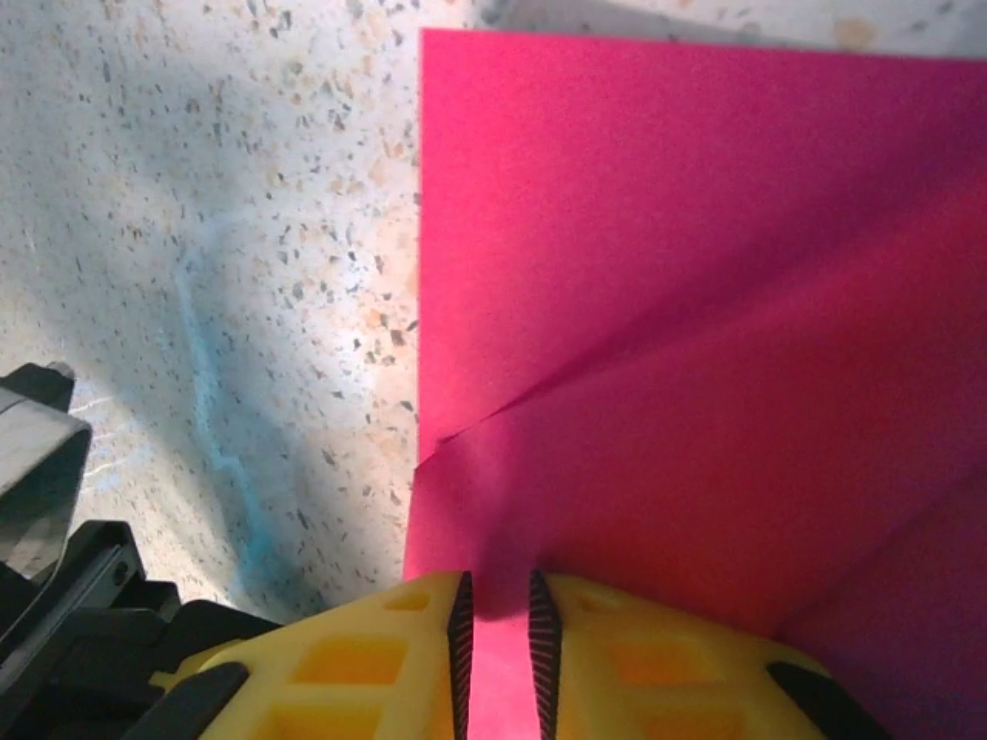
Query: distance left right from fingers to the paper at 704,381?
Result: Right 20mm.
